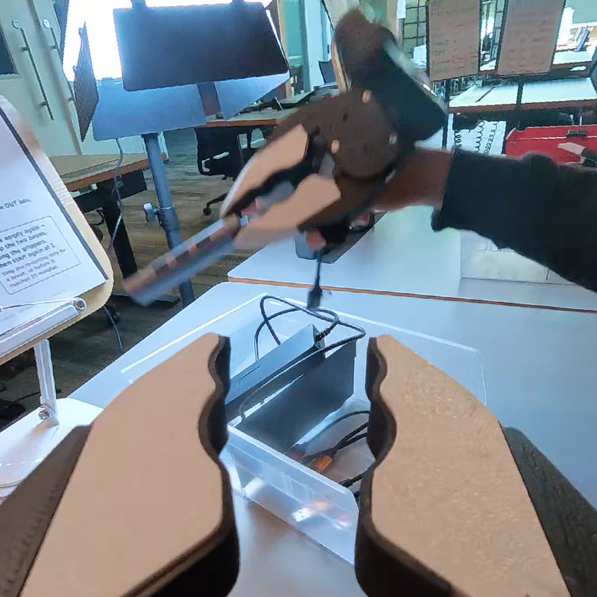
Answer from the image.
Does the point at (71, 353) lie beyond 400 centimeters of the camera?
No

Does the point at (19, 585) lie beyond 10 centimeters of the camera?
No

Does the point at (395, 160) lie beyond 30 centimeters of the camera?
Yes

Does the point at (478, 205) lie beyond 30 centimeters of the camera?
Yes

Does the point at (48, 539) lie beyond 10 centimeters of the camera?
No

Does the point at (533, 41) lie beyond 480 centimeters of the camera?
No

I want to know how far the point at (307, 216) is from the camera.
Estimated at 37 centimeters.

